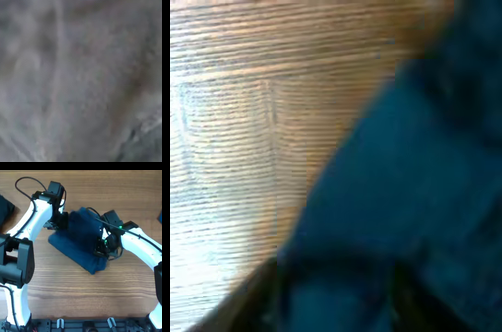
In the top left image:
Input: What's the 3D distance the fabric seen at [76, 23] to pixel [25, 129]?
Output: 4.5 cm
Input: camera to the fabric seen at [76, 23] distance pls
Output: 10.9 cm
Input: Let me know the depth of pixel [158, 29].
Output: 10.3 cm
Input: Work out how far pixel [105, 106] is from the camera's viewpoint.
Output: 10.4 cm
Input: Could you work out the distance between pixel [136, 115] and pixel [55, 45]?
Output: 3.7 cm
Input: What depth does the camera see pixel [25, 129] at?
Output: 12.4 cm
